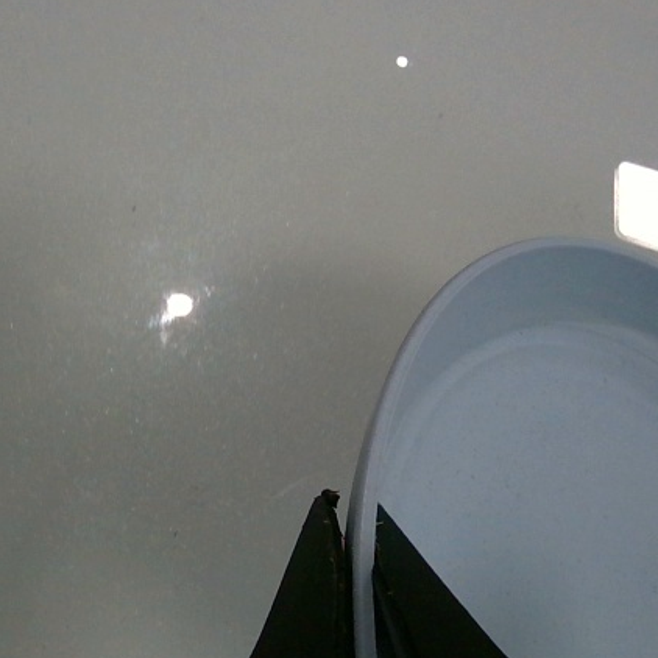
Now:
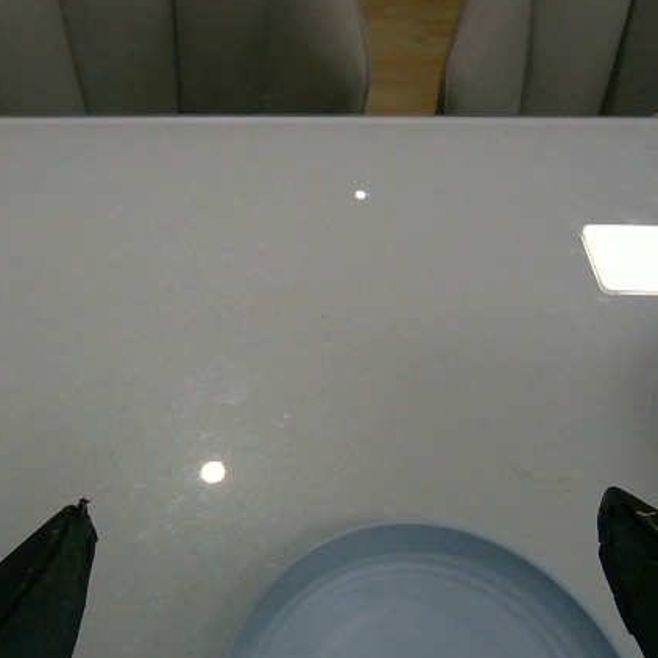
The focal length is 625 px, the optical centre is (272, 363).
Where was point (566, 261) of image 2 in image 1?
out of view
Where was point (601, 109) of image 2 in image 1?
out of view
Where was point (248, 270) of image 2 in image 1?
[351, 30]
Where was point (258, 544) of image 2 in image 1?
[305, 368]
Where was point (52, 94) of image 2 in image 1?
out of view
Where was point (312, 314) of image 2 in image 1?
[422, 107]
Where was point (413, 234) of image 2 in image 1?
[565, 49]
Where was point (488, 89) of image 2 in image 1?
out of view
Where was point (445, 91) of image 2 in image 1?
out of view
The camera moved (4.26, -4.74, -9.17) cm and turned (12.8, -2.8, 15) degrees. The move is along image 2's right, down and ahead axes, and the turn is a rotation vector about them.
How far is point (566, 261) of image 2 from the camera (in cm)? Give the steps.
Same point in image 1: out of view, so can't triangulate
Depth ≈ 49.3 cm
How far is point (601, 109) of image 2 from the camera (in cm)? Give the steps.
Same point in image 1: out of view, so can't triangulate
Depth ≈ 77.1 cm
